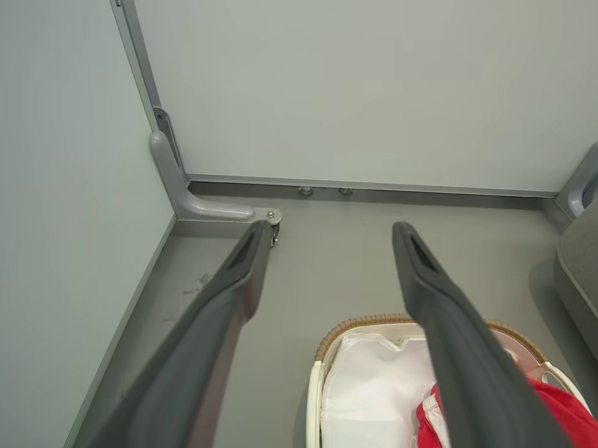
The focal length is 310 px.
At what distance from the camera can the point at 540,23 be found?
45.8 cm

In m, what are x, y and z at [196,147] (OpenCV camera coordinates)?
(-0.216, -0.163, 0.657)

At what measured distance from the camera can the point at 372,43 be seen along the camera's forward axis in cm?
49.7

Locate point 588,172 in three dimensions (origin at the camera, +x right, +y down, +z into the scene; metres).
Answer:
(0.686, -0.121, 0.645)

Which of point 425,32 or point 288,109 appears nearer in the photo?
point 425,32

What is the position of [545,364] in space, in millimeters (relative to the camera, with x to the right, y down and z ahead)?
(302, 174, 344)

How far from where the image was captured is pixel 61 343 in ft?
1.13

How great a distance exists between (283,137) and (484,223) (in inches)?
21.36

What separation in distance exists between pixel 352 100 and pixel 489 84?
0.26m

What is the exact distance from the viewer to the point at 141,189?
490 millimetres

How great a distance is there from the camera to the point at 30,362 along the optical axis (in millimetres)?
304

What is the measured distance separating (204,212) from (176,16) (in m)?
0.34

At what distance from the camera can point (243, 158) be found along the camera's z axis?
2.210 feet

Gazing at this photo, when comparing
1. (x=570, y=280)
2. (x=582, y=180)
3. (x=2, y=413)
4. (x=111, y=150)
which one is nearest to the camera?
(x=2, y=413)

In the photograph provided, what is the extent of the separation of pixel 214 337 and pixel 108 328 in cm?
44.3

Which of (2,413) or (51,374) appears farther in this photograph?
(51,374)

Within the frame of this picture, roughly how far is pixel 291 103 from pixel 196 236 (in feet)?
1.15

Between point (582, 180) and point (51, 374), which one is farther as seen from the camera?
point (582, 180)

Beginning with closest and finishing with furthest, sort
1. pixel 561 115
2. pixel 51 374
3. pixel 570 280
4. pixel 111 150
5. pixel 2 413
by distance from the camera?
pixel 2 413 → pixel 51 374 → pixel 111 150 → pixel 570 280 → pixel 561 115

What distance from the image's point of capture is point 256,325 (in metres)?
0.54

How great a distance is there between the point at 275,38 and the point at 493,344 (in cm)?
56.1

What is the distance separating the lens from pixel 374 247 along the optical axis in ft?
2.21

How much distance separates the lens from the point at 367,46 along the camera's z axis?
0.50 m
